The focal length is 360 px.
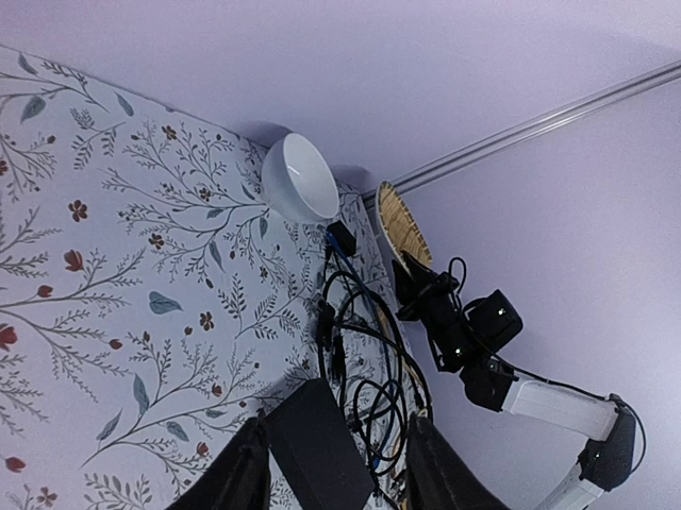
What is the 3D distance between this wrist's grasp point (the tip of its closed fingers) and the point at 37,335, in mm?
197

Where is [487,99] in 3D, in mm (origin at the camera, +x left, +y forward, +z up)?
(-249, 530, 250)

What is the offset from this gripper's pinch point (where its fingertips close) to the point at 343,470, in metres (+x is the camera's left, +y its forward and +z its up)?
(-0.006, 0.244, -0.183)

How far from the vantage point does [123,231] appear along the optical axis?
0.828 ft

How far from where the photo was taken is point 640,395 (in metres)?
0.532

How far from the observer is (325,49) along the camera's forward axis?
0.339 metres

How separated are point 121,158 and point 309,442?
0.310 m

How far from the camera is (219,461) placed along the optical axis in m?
0.068

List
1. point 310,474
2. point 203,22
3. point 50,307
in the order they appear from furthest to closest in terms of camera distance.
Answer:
point 310,474 > point 203,22 > point 50,307

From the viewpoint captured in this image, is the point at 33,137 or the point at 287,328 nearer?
the point at 33,137

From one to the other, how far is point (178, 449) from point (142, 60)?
0.331 meters

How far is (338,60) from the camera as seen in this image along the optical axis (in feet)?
1.189

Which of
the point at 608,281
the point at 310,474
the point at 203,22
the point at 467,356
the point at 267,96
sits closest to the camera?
the point at 203,22

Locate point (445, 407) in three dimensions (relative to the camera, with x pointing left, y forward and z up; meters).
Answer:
(-0.238, 0.725, -0.347)

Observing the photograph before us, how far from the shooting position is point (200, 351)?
27.9 cm

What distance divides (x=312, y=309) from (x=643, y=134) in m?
0.757

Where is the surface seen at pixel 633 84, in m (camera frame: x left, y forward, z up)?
(-0.634, 0.538, 0.354)

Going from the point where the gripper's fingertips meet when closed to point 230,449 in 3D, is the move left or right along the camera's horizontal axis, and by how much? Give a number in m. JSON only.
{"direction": "left", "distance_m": 0.025}

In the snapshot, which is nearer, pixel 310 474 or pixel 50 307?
pixel 50 307

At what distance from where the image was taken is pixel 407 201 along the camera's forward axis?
796 mm

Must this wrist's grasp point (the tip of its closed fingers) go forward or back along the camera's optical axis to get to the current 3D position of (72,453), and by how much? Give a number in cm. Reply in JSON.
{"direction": "forward", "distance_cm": 6.1}

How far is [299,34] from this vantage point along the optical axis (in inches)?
12.14

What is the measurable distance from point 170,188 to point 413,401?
1.792 feet

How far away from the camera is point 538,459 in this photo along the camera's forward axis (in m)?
0.618

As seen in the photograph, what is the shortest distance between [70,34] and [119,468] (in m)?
0.328

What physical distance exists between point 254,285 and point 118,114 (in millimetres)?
221

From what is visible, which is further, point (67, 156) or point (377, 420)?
point (377, 420)
